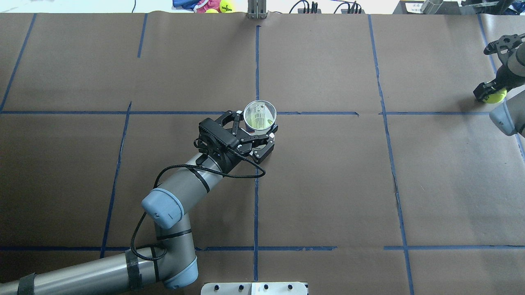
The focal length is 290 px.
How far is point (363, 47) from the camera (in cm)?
98.7
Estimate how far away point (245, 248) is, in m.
0.758
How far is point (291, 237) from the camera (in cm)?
76.6
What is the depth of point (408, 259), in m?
0.748
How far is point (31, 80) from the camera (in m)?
0.931
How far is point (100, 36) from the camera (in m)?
0.992
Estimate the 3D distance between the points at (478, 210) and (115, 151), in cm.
104.8
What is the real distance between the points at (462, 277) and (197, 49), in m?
1.026
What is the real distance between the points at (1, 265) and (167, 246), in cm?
50.0
